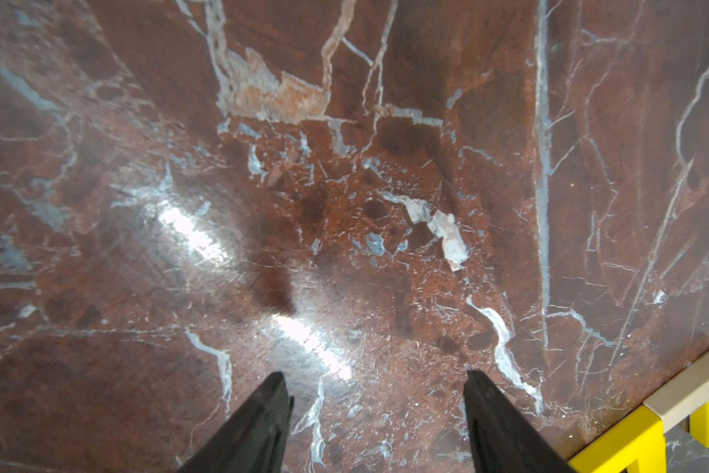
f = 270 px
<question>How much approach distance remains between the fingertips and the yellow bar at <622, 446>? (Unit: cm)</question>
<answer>Estimated 5.9 cm.</answer>
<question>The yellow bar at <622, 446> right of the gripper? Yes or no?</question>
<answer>yes</answer>
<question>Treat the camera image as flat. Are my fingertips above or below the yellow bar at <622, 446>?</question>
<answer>In the camera image, the fingertips are above the yellow bar at <622, 446>.</answer>
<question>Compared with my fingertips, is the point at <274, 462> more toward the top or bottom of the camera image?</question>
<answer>The point at <274, 462> is closer to the bottom edge than the fingertips.</answer>
